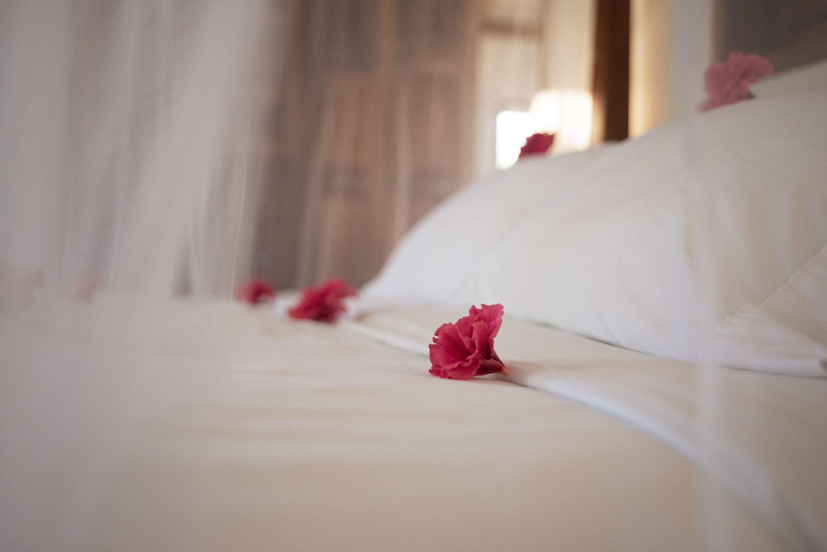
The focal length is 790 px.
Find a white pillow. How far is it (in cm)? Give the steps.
Pixel: (470, 229)
Endpoints: (363, 296), (606, 147)
Span in the image = √((606 − 363)² + (296 − 147)²) = 285 px
True span ≈ 36.7 cm
Depth = focal length × true span ÷ span in the image = 790 × 36.7 ÷ 285 = 101.7 cm
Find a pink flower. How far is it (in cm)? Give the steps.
Pixel: (468, 345)
Endpoints: (437, 375), (502, 305)
Span in the image = √((502 − 437)² + (375 − 305)²) = 96 px
True span ≈ 7.3 cm
Depth = focal length × true span ÷ span in the image = 790 × 7.3 ÷ 96 = 60.1 cm
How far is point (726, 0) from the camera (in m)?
0.65
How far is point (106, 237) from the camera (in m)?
0.52
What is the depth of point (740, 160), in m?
0.65
